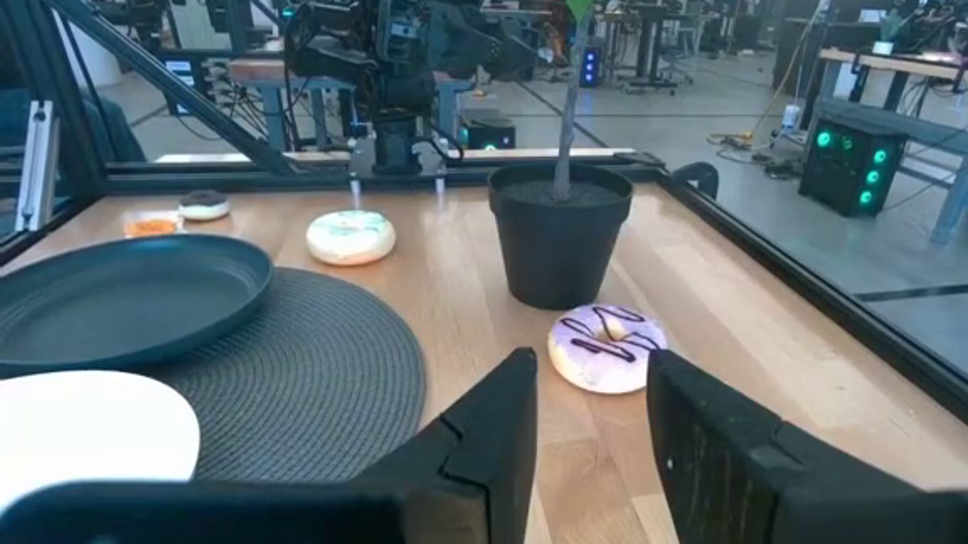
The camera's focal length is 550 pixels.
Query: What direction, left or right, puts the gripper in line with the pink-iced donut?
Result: Going by the photo, right.
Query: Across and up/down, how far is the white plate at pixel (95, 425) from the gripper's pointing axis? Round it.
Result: Move the gripper 10 inches left and 5 inches down.
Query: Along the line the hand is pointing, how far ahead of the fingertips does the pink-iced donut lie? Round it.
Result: The pink-iced donut: 10 inches.
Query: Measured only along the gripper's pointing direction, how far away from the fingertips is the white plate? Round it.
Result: Approx. 7 inches.
